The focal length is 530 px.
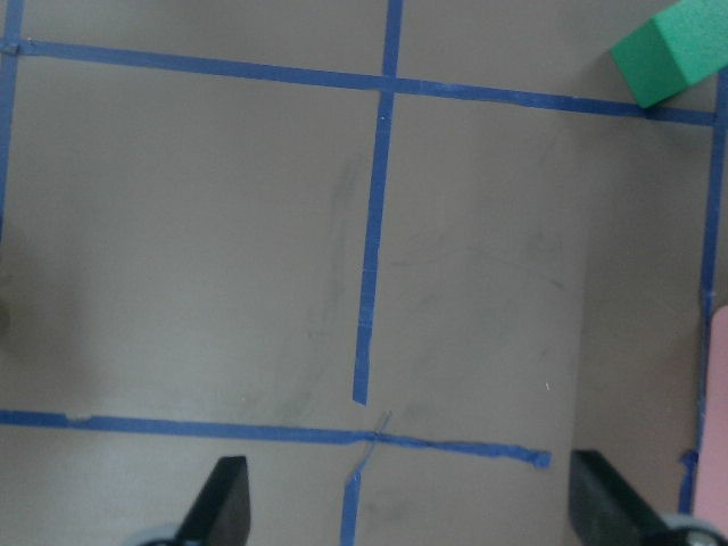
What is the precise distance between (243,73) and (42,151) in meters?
0.14

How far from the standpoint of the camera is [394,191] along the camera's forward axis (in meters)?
0.35

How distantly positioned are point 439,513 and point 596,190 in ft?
0.80

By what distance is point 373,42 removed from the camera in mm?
347

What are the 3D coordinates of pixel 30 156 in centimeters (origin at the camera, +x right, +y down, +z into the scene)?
(-21.3, -7.5, 33.4)

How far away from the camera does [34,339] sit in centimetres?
33.7

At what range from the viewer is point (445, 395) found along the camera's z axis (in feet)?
1.17

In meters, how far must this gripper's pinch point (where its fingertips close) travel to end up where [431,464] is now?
0.21

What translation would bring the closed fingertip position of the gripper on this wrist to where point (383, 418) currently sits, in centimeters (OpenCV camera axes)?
(0.0, 3.8, 19.4)

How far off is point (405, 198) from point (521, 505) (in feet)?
0.74

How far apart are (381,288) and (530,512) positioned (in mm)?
186

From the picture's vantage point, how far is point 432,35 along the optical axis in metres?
0.35

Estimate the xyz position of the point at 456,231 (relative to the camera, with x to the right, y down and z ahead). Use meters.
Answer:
(0.061, -0.029, 0.354)

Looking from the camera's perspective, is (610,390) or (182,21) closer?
(182,21)

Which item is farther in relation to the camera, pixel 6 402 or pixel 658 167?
pixel 658 167

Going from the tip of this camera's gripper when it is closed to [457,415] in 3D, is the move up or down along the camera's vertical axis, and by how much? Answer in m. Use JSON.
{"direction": "down", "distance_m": 0.038}

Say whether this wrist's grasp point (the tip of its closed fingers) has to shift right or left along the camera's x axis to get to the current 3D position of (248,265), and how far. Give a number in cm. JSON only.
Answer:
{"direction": "left", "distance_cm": 8.9}

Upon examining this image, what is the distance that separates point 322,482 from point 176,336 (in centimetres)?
13.7

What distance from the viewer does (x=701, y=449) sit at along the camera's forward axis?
366 millimetres

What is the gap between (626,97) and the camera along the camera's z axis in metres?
0.36

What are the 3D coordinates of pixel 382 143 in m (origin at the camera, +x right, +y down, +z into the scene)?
(0.011, -0.087, 0.349)

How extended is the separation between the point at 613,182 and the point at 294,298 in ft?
0.76

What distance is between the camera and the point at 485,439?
35.9 cm

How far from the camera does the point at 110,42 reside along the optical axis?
336 millimetres
